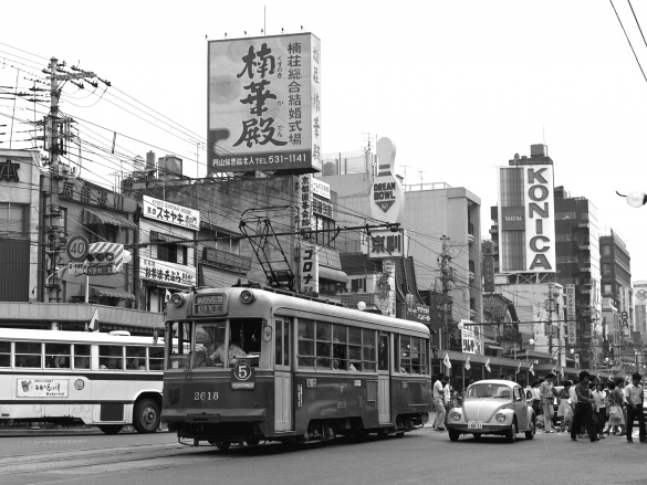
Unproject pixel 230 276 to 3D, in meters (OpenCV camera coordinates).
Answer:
(-5.03, 1.86, 53.19)

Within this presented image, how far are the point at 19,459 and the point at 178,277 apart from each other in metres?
30.0

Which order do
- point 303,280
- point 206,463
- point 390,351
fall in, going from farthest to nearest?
1. point 303,280
2. point 390,351
3. point 206,463

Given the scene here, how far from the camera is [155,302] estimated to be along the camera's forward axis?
47.1m

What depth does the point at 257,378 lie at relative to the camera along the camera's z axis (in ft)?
59.9

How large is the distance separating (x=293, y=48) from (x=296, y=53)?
44 cm

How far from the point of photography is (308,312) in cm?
1995

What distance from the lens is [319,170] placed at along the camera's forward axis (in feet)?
193

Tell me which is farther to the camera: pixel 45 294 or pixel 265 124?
pixel 265 124

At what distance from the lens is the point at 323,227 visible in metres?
65.9

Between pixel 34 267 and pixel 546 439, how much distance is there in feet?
80.6

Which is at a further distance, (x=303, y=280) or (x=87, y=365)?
(x=303, y=280)

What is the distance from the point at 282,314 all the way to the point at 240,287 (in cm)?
96

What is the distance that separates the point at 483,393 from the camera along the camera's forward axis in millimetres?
23404

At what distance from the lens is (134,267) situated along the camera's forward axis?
45.1 meters

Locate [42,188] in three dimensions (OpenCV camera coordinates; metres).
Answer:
(-11.91, -2.30, 41.63)

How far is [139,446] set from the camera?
2160 centimetres

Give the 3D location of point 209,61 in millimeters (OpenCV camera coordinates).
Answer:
(-7160, -11401, 61692)

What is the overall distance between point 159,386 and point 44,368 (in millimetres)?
3717

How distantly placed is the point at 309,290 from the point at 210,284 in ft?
19.6

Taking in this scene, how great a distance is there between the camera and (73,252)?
117 feet

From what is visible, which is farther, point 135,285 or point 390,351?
point 135,285

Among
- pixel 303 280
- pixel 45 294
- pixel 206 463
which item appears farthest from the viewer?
pixel 303 280
